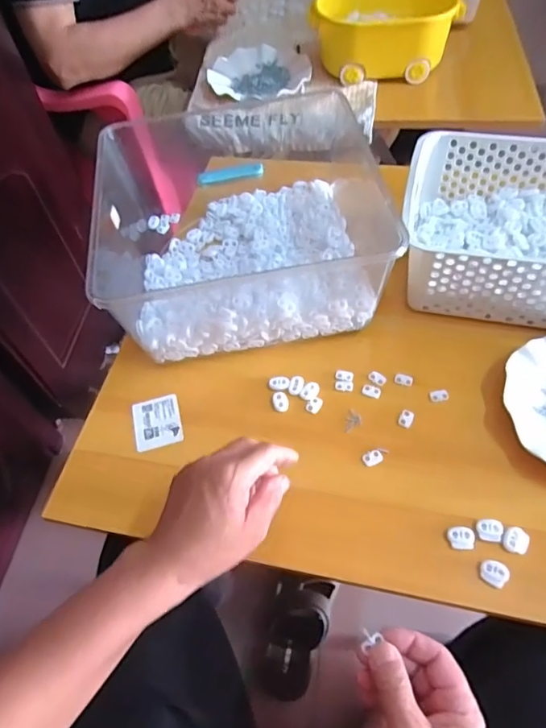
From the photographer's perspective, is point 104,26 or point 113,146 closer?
point 113,146

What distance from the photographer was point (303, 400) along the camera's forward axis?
21.10 inches

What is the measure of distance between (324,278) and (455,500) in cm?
27.2

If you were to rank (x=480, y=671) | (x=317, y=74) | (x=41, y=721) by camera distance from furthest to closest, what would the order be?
(x=317, y=74) → (x=480, y=671) → (x=41, y=721)

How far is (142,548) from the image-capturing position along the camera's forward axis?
0.378 m

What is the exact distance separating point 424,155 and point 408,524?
435 millimetres

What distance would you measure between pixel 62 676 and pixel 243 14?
3.956 feet

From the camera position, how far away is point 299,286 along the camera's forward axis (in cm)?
56.4

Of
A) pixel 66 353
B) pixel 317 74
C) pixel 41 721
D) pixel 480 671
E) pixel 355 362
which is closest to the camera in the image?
pixel 41 721

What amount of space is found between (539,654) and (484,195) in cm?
50.4

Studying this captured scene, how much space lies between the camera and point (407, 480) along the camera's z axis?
0.481 m

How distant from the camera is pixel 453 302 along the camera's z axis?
557 mm

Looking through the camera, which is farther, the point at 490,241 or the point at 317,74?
the point at 317,74

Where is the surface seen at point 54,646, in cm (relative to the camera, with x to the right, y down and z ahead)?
(-14.6, 18.9, 33.5)

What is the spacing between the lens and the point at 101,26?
90.4cm

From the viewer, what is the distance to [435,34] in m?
0.816

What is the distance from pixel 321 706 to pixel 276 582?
0.198 meters

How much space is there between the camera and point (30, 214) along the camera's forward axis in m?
0.899

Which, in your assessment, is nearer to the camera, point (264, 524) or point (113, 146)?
point (264, 524)

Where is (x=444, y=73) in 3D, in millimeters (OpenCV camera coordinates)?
(304, -513, 884)

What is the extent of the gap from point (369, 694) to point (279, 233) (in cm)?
50.4

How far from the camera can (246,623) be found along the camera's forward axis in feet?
2.664

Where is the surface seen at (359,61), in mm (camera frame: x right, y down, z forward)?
(147, -512, 848)
